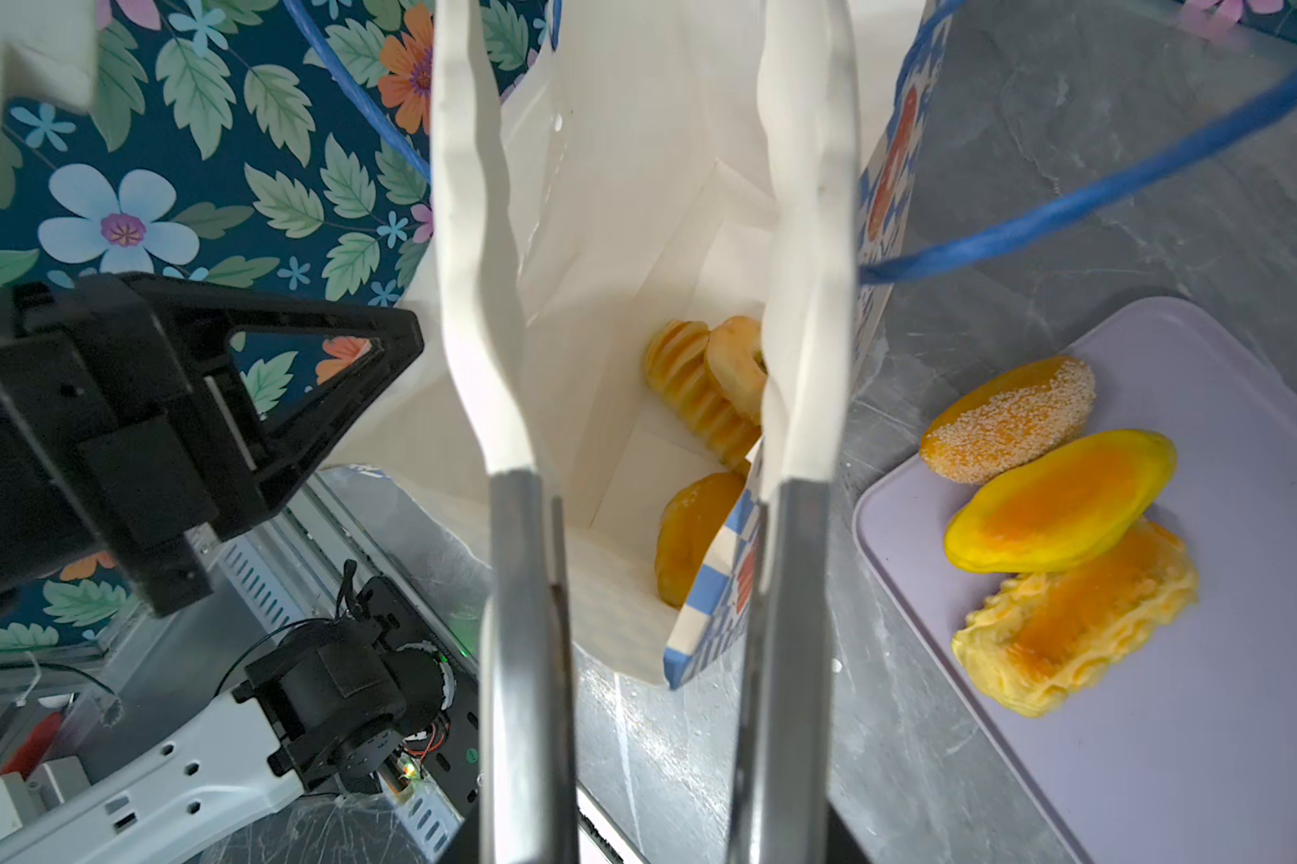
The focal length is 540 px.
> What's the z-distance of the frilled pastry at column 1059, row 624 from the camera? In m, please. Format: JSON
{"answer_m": 0.321}
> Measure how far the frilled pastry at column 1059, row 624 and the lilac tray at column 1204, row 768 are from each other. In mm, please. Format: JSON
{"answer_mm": 124}
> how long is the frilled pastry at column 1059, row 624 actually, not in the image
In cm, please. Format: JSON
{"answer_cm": 14.1}
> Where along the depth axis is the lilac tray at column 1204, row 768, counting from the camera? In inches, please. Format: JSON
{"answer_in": 12.8}
